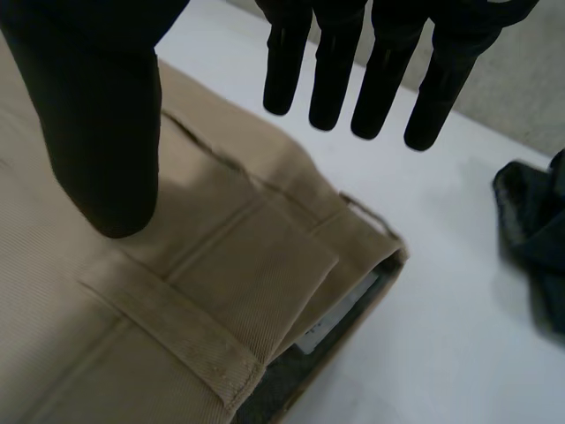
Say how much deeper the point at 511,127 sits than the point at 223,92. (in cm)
19.1cm

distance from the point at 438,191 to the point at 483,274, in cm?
10.2cm

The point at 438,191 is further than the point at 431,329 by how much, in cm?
13.2cm

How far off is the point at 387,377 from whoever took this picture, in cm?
17.5cm

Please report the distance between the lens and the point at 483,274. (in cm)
26.1cm

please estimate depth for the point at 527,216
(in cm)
30.2cm

